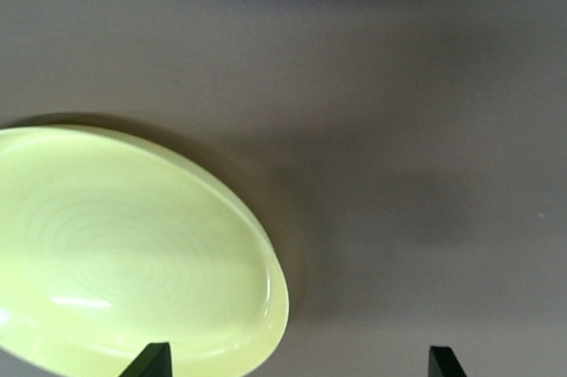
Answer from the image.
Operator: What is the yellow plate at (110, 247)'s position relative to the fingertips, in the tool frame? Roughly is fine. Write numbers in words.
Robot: left ten centimetres; up three centimetres; forward seven centimetres
